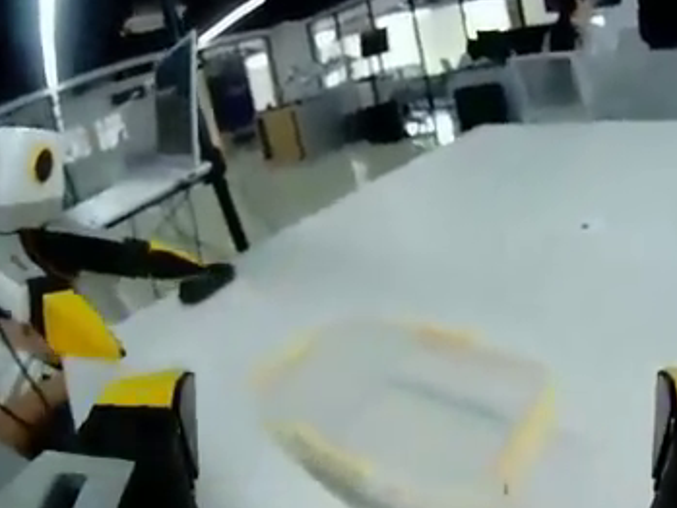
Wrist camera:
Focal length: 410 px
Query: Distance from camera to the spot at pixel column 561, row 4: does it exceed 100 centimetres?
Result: Yes.
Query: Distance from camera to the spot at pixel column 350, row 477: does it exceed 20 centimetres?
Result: Yes.
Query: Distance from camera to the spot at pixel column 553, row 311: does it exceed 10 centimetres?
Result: Yes.
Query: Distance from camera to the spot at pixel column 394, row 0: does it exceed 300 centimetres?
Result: Yes.
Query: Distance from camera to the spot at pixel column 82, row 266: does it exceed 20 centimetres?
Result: Yes.
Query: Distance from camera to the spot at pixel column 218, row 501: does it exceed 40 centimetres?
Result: No.
